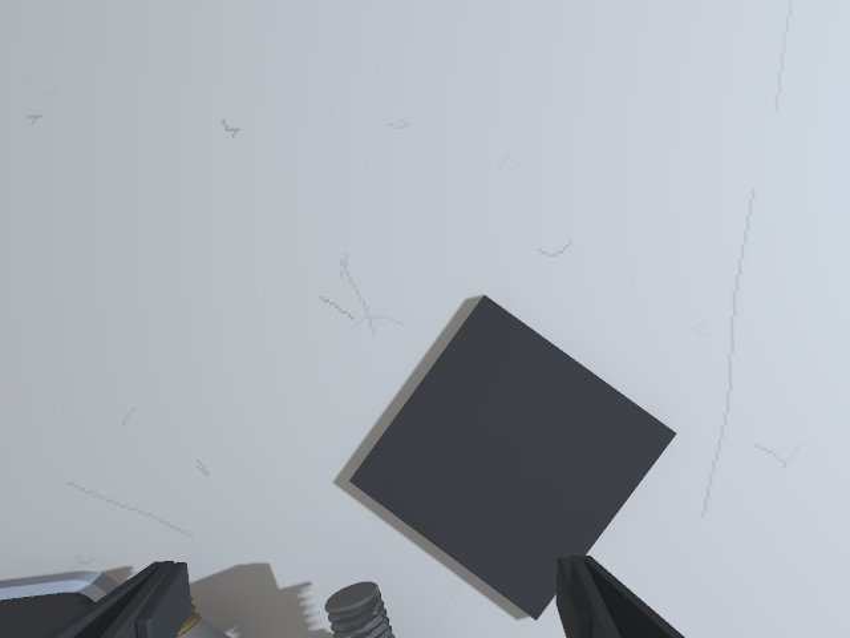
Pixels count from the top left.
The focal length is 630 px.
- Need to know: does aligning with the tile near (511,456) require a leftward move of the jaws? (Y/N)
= N.
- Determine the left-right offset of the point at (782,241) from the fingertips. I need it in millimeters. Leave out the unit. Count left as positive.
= -87
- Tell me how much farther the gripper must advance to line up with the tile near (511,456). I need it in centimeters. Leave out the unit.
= 3.7
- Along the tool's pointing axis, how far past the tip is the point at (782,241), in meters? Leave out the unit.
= 0.046
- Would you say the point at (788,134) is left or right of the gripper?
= right
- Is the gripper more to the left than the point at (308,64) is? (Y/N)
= N.
